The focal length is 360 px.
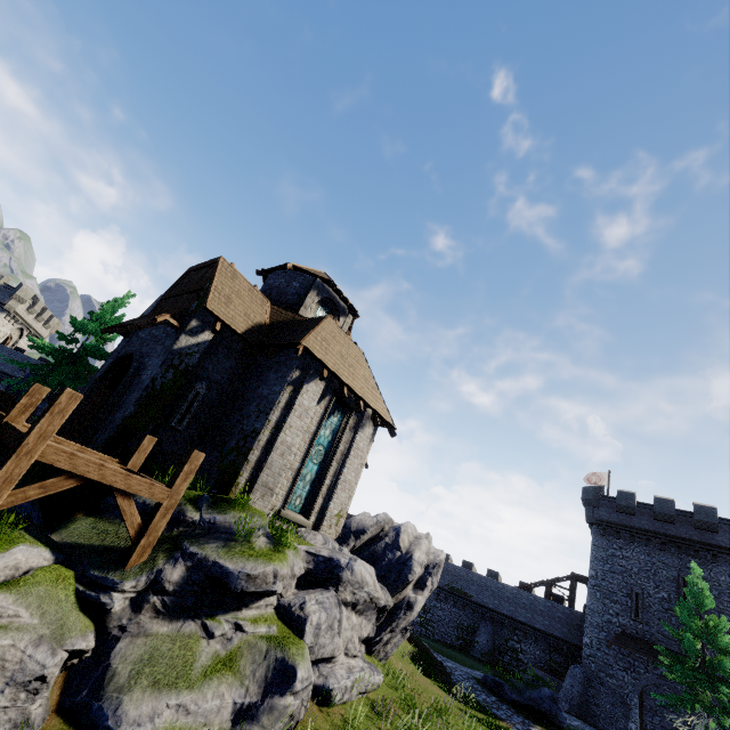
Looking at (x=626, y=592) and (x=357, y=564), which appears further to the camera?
(x=626, y=592)

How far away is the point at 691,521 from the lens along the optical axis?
29.0 meters

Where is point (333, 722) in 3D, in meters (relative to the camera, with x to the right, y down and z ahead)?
(-0.79, 9.05, 9.23)

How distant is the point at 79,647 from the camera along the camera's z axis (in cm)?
678

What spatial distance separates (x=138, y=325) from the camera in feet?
43.6

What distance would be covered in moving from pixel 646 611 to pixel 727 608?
4911mm

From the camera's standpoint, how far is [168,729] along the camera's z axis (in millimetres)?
6824

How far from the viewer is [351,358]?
17141mm

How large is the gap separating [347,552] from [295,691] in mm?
5881

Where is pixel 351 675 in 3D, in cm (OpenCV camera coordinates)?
(-38, 897, 1054)

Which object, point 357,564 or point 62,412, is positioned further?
point 357,564

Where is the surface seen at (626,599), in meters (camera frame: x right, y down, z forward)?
(20.69, 18.52, 28.84)

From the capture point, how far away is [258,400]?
13.7 m

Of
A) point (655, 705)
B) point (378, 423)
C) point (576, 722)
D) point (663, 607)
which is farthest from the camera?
point (655, 705)

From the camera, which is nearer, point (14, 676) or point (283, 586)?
point (14, 676)

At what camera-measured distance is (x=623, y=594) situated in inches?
1145

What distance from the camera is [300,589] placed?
11250mm

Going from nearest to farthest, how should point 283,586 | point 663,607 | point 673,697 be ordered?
point 283,586 < point 673,697 < point 663,607

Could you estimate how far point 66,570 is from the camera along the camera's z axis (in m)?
7.52

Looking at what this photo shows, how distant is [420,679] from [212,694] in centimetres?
1401

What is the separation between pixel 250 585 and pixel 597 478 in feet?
139

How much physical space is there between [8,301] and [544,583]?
64989mm

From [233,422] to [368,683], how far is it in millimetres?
9669
